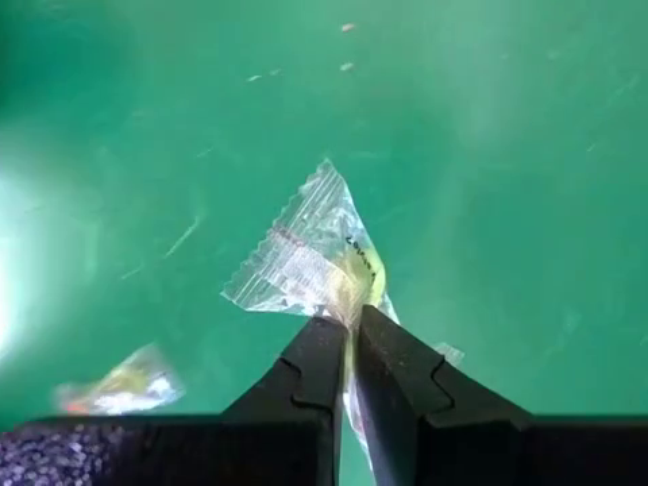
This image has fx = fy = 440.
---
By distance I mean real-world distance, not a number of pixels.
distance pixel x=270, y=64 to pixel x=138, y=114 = 7.4 cm
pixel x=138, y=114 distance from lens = 22.3 cm
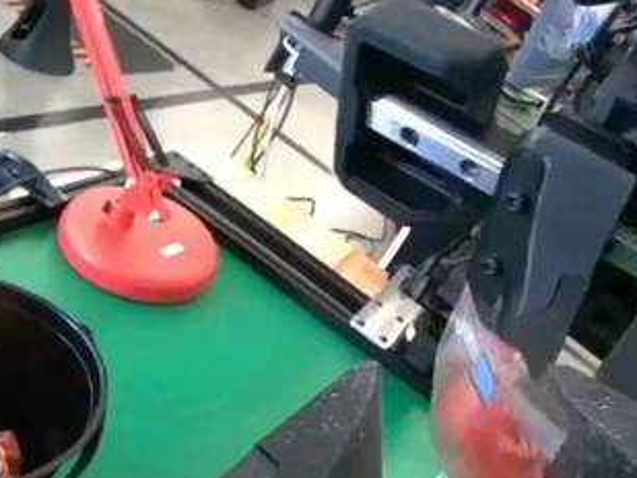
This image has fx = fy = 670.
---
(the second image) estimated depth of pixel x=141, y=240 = 65.5 cm
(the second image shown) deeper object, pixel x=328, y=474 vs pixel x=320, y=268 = Pixel x=320, y=268
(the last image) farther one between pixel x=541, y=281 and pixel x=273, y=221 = Pixel x=273, y=221
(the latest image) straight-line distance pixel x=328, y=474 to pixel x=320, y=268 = 72.1 cm
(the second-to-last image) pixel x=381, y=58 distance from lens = 20.1 cm
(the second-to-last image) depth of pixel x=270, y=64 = 20.8 cm
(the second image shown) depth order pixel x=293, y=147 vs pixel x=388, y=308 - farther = Pixel x=293, y=147
